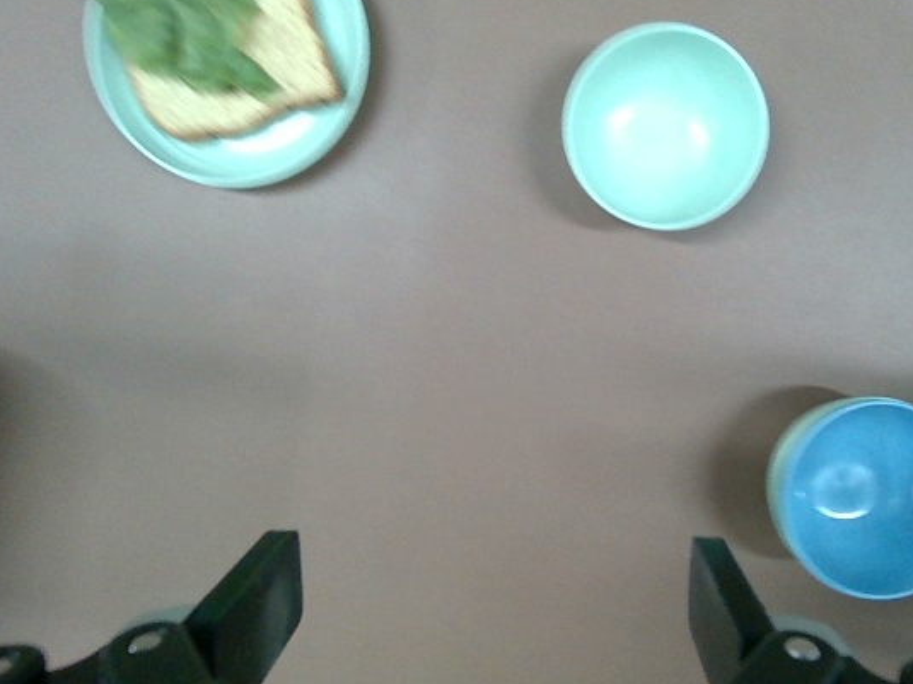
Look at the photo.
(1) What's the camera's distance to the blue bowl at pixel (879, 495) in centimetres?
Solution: 48.7 centimetres
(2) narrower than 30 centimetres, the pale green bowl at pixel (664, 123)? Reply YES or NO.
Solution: YES
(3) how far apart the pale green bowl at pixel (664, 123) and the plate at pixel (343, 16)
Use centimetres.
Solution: 24.4 centimetres
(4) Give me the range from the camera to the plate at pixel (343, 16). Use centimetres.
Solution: 47.4 centimetres
